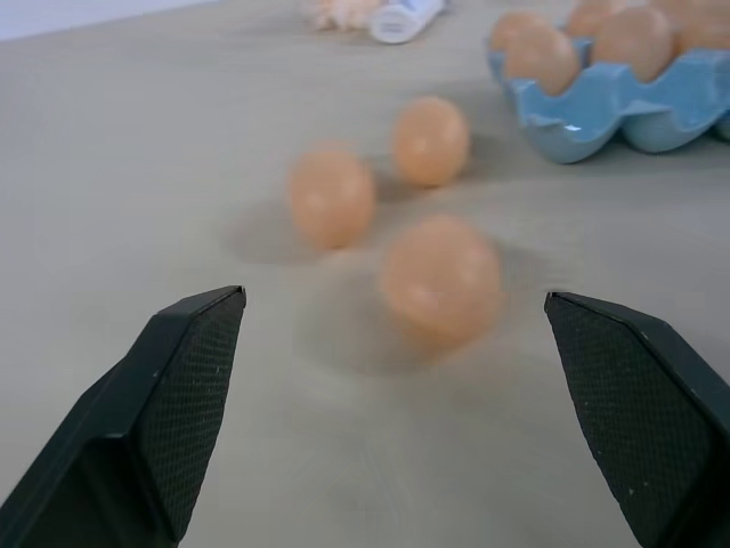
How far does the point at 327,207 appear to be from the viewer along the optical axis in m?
0.185

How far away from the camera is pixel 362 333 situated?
0.157m

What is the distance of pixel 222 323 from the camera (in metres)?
0.089

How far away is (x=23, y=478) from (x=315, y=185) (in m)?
0.149

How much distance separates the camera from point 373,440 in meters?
0.124

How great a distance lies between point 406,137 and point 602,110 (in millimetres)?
102

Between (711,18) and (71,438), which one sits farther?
(711,18)

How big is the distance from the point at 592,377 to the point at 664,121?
18.6 cm

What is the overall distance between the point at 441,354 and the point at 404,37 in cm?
36.6

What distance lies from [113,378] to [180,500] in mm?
22

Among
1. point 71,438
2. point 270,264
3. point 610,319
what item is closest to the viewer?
point 71,438

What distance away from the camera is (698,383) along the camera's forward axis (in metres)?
0.063

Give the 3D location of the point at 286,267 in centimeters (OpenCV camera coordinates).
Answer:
(-3.3, -0.3, 19.1)

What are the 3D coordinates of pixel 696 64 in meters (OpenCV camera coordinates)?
(0.159, -0.102, 0.213)

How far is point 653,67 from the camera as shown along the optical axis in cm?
23.0

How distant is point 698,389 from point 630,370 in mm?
12

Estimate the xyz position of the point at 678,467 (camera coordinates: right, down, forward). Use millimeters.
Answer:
(44, 27, 63)

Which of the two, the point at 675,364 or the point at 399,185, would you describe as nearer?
the point at 675,364

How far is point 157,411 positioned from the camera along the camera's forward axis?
0.204 feet

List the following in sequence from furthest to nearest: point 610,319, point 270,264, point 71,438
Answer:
point 270,264 → point 610,319 → point 71,438

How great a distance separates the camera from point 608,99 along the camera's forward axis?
0.737ft

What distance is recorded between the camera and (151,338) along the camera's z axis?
0.071m

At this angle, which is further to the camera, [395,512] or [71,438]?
[395,512]
